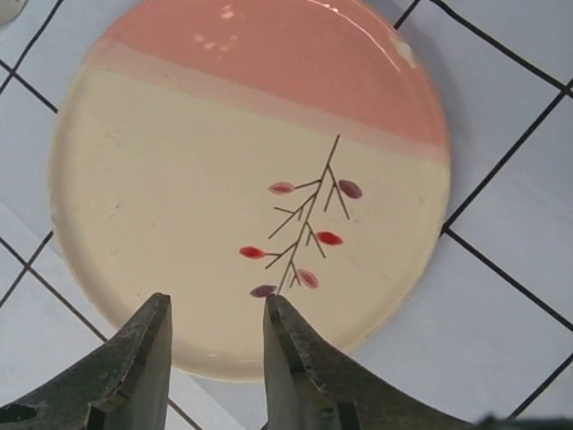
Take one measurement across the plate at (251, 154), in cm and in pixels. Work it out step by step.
Real size ≈ 21.0 cm
Edges: (83, 60), (416, 282)
Size in the image = √((416 − 83)² + (282 − 60)²) = 400 px
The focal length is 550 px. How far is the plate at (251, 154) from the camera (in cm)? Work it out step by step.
Distance from the camera = focal length × real size / size in the image = 550 × 21.0 / 400 = 28.9 cm
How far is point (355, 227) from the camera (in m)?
0.274
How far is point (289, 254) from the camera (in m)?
0.283
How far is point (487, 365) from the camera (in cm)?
26.5
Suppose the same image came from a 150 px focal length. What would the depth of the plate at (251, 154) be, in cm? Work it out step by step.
Distance from the camera = focal length × real size / size in the image = 150 × 21.0 / 400 = 7.9 cm
